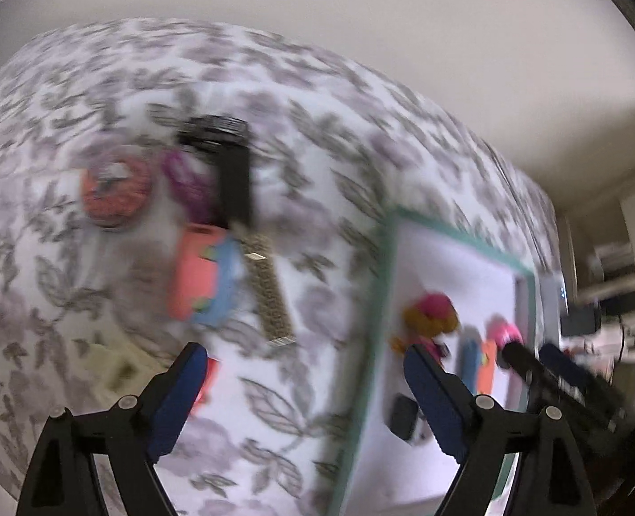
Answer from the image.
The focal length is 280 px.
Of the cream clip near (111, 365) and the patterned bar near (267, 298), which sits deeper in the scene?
the patterned bar
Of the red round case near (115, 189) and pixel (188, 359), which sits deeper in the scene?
the red round case near (115, 189)
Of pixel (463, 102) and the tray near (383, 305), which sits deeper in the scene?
pixel (463, 102)
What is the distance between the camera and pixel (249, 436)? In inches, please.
approximately 7 inches
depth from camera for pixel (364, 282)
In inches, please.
approximately 9 inches
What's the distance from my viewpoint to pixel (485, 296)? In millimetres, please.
approximately 271 millimetres
